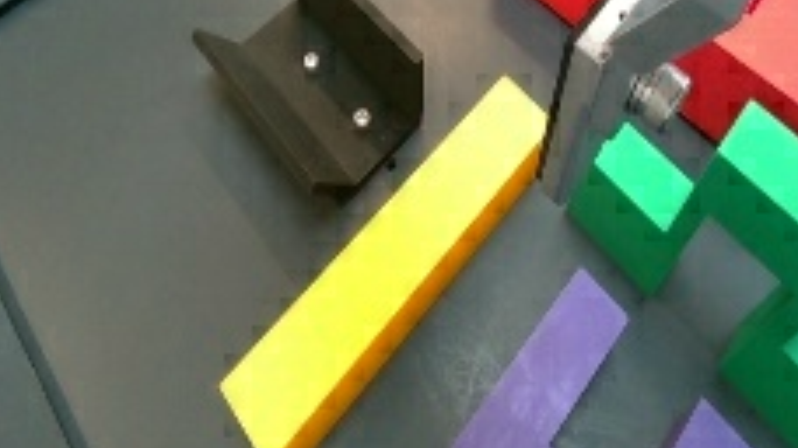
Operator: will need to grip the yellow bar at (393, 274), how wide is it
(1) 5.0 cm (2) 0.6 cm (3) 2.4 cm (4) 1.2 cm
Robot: 1
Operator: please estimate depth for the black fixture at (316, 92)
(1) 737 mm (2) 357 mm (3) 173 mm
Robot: 2
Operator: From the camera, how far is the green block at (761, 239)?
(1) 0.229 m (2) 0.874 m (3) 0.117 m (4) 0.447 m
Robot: 1
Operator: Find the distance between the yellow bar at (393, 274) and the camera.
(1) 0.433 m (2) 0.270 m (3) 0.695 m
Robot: 2
